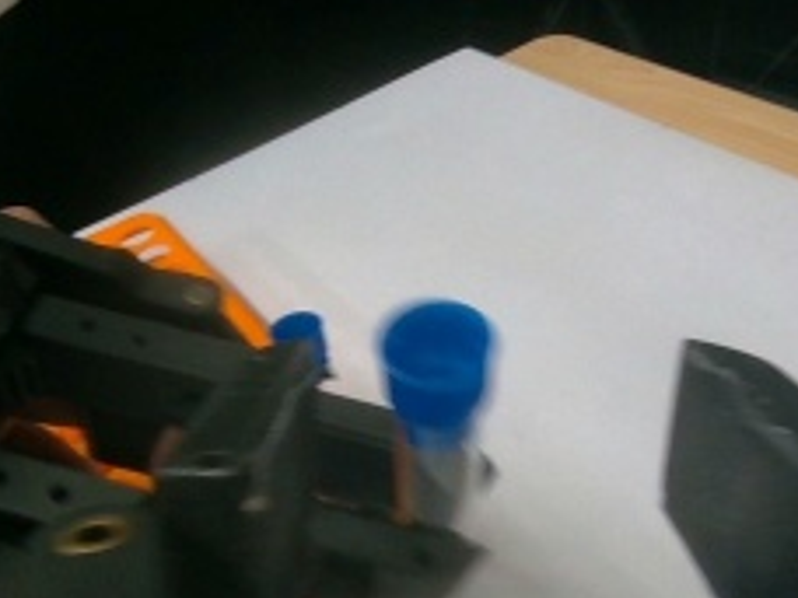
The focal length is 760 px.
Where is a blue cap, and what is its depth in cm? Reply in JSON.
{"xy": [439, 333], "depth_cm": 10.7}
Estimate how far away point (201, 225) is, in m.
0.487
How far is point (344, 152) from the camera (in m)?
0.526
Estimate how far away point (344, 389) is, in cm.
36.6
